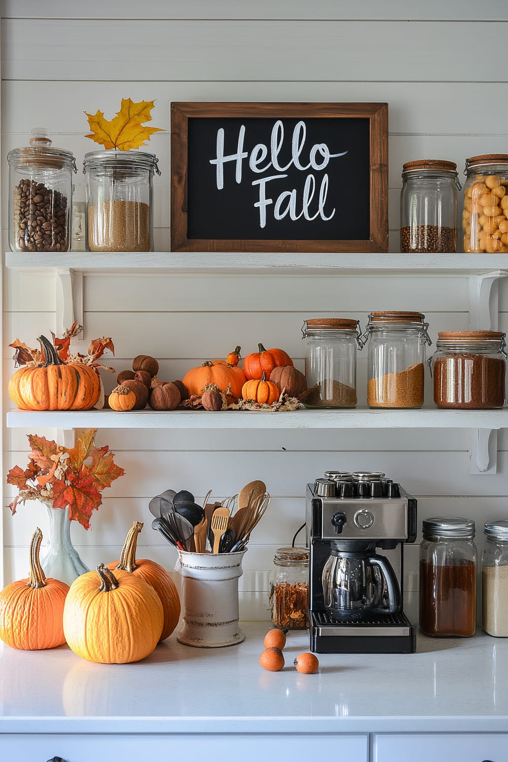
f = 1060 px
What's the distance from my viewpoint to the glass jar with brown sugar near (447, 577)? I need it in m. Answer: Roughly 1.790 m.
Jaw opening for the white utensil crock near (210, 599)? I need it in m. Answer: It's about 0.092 m across.
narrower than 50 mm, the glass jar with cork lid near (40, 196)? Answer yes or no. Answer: No
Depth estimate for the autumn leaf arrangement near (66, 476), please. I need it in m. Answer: 1.807 m.
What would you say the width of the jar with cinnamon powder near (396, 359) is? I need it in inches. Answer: It's about 3.7 in across.
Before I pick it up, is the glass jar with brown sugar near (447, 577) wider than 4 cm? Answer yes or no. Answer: Yes
